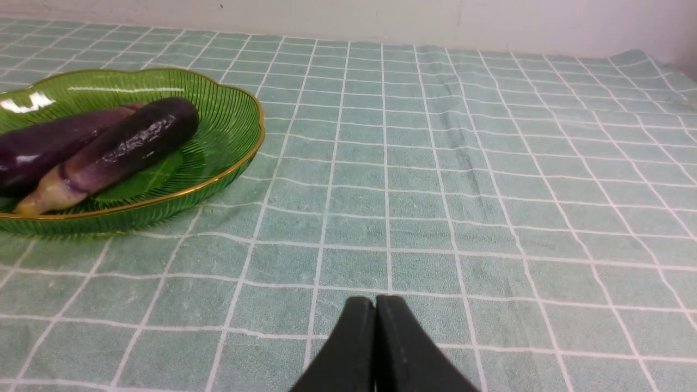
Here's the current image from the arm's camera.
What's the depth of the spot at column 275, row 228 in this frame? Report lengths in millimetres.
approx. 365 millimeters
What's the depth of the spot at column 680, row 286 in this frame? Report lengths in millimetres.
approx. 340 millimeters
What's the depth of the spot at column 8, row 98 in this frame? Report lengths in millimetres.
approx. 429 millimeters
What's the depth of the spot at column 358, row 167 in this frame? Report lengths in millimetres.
approx. 443 millimeters
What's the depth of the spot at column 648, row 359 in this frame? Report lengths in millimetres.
approx. 289 millimeters
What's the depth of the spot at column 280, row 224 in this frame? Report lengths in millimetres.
approx. 369 millimeters
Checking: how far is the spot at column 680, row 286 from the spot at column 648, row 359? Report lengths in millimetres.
approx. 80 millimeters
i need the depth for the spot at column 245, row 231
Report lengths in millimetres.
approx. 360 millimeters
